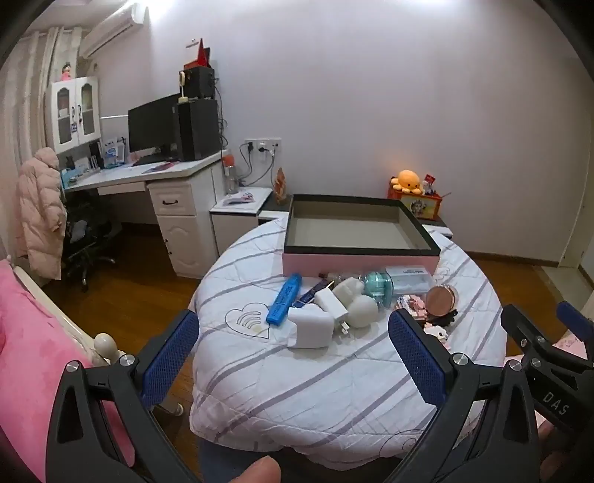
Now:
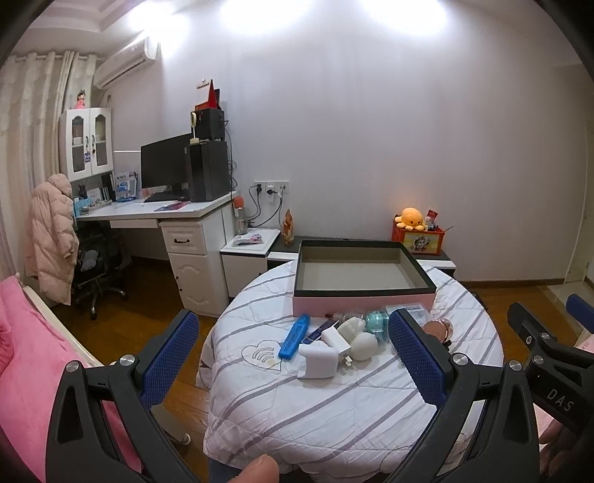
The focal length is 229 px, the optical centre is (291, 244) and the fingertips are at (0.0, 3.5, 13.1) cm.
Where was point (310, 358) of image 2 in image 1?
[302, 324]
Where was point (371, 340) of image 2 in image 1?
[370, 305]
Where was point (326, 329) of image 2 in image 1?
[320, 291]
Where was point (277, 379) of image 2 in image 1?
[264, 349]
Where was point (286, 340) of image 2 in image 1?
[275, 302]
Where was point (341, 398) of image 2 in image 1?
[336, 372]
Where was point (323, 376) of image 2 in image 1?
[316, 346]
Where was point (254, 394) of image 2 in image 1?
[239, 366]
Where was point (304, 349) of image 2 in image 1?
[295, 314]
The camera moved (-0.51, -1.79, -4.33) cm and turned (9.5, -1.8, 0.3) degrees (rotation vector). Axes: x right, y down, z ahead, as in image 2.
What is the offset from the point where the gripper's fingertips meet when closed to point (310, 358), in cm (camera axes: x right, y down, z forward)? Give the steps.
In image 1: (302, 324)
Lens distortion: too large to triangulate
Estimated depth ≈ 27.3 cm
Right of the camera ≈ 2.6 cm
Down from the camera ≈ 14.9 cm
From the fingertips = (right, down, depth) − fingertips = (2.6, 14.9, 27.3) − (0.0, 3.5, 13.1) = (2.6, 11.4, 14.2) cm
If I closed now, would that point be between the fingertips? no
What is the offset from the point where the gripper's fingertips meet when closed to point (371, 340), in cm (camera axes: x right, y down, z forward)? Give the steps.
In image 1: (370, 305)
Lens distortion: too large to triangulate
Estimated depth ≈ 30.5 cm
Right of the camera ≈ 11.9 cm
Down from the camera ≈ 14.2 cm
From the fingertips = (right, down, depth) − fingertips = (11.9, 14.2, 30.5) − (0.0, 3.5, 13.1) = (11.9, 10.7, 17.4) cm
If I closed now, would that point be between the fingertips? no
